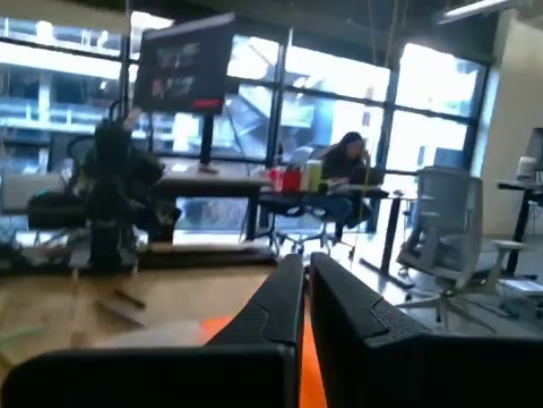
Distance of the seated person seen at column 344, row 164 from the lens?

Looks like 312.8 centimetres.

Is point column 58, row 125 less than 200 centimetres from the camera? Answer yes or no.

no

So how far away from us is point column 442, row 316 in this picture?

I'd say 236.7 centimetres.

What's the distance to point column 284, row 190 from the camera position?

237.2 centimetres from the camera.

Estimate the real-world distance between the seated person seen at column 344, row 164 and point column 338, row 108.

92.6 centimetres or so.

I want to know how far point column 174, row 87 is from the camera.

Close to 116.1 centimetres.

